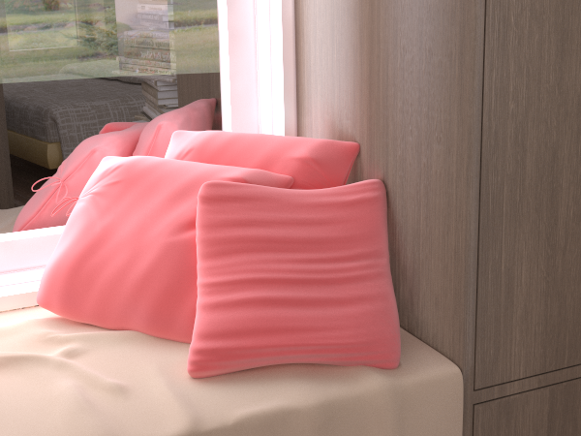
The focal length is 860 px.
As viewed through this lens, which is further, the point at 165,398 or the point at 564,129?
the point at 564,129

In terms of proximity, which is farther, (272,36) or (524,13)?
(272,36)

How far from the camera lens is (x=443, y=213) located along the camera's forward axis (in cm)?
139

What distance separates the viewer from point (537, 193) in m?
1.38

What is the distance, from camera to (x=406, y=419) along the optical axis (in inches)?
53.4

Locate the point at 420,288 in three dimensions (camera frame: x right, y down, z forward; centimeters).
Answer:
(22, 12, 148)

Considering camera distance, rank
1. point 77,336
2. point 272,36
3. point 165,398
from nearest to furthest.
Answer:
1. point 165,398
2. point 77,336
3. point 272,36

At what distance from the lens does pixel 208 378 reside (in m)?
1.36

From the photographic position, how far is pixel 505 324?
1.42 metres

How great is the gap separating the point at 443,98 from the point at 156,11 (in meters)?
0.72

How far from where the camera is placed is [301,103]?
181 centimetres

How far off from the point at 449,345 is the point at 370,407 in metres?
0.19

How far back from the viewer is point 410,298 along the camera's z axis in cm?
152

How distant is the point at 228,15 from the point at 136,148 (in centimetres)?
35

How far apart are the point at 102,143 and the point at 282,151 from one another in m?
0.42

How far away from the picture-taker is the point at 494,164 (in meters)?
1.33

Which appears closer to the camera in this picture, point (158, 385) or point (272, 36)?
point (158, 385)

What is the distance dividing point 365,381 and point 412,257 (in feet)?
0.84

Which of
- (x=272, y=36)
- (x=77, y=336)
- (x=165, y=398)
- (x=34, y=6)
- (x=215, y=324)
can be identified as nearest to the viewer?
(x=165, y=398)

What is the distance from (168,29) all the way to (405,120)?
0.61 meters

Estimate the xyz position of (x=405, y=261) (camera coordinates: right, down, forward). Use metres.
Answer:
(0.20, 0.07, 1.52)

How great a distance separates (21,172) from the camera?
1735 mm

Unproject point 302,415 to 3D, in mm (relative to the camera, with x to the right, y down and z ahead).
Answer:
(17, 290, 1278)
